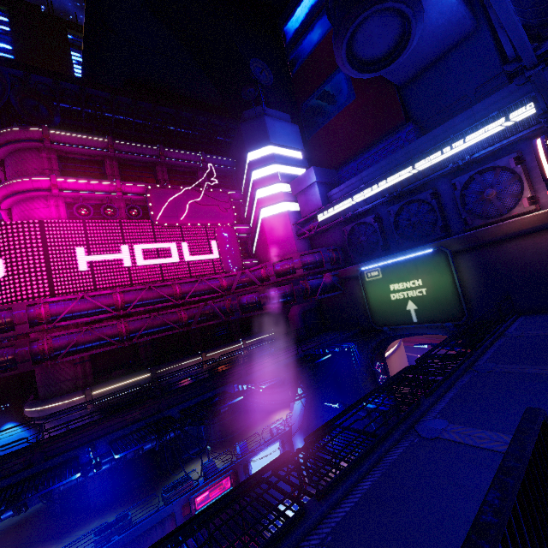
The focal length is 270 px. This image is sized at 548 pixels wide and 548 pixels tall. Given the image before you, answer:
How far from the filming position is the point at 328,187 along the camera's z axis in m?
32.3

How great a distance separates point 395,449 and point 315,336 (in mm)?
20687

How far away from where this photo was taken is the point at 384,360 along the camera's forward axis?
30.5 meters

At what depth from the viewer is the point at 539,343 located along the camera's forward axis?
38.8ft

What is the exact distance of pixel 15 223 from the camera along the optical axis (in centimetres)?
2158

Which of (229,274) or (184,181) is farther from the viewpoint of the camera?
(184,181)

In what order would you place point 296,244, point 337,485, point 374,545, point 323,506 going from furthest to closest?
point 296,244, point 337,485, point 323,506, point 374,545

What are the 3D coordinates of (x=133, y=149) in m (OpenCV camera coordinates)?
(-14.94, -13.21, 29.06)

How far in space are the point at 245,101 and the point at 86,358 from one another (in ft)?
142

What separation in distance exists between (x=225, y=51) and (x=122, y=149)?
27.1 meters

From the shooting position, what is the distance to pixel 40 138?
24.5m

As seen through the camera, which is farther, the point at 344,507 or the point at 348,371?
the point at 348,371

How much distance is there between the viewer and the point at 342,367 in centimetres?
2905

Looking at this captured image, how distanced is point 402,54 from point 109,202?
2783cm

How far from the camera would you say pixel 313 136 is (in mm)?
39531

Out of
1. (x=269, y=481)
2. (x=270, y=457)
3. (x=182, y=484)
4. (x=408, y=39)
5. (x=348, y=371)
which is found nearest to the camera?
(x=269, y=481)

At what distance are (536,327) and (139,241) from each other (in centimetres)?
2990

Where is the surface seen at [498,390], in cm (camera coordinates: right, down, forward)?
(720, 372, 878)

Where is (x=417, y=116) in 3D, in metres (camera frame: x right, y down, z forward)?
(15.69, -17.29, 29.98)

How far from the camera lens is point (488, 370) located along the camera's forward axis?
407 inches

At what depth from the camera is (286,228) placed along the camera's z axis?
33344mm

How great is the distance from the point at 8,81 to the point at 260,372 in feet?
108

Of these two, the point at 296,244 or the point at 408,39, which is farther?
the point at 296,244
